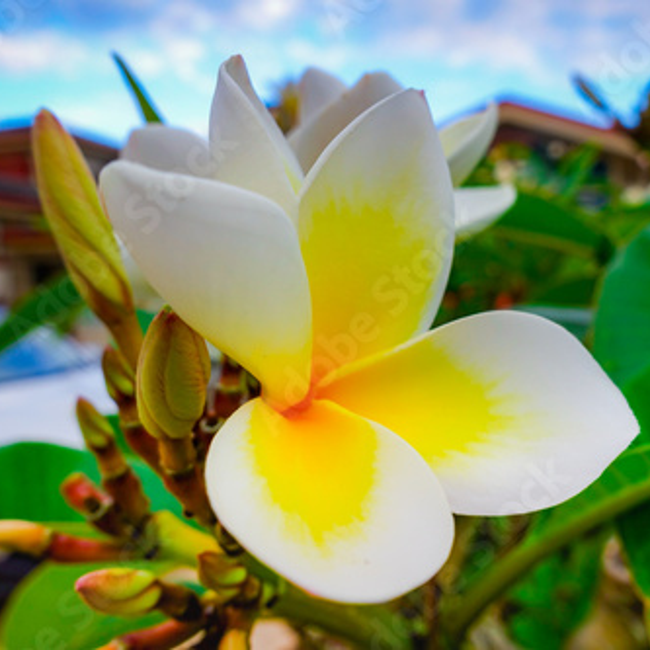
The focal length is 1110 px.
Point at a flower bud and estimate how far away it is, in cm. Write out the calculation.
Pixel: (82, 231)
Edges: (38, 114), (133, 362)
Size in the image = sqrt((133 - 38)^2 + (362 - 114)^2) = 266 px
Actual size: about 4.2 cm
Distance from the camera = focal length * actual size / size in the image = 1110 * 4.2 / 266 = 17.5 cm
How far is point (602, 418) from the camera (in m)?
0.158
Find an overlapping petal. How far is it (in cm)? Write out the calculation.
Pixel: (494, 410)
Edges: (326, 379), (631, 438)
Size in the image = sqrt((631 - 326)^2 + (438 - 379)^2) = 311 px
Actual size: about 4.5 cm
Distance from the camera = focal length * actual size / size in the image = 1110 * 4.5 / 311 = 16.1 cm
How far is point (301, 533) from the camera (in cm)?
14.5
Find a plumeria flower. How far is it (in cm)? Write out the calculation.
Pixel: (356, 352)
Edges: (184, 137), (477, 512)
Size in the image = sqrt((477 - 184)^2 + (512 - 137)^2) = 476 px
Actual size: about 6.8 cm
Distance from the camera = focal length * actual size / size in the image = 1110 * 6.8 / 476 = 15.9 cm
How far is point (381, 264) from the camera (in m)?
0.164
